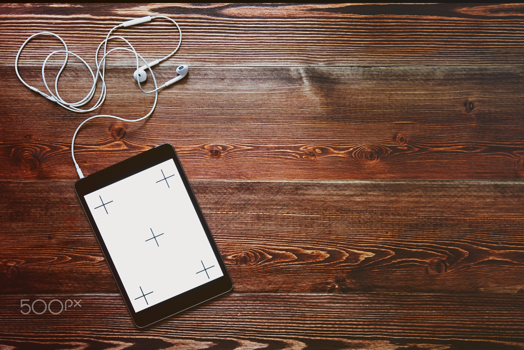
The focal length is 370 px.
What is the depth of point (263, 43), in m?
0.49
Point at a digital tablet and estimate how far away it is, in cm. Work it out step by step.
Location: (153, 234)
Endpoints: (120, 162), (186, 308)
Apparent size = sqrt((186 - 120)^2 + (308 - 162)^2) = 160 px
Physical size: about 20.0 cm
Depth = focal length * physical size / apparent size = 370 * 20.0 / 160 = 46.2 cm
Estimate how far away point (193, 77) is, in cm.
48.8
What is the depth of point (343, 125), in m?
0.49
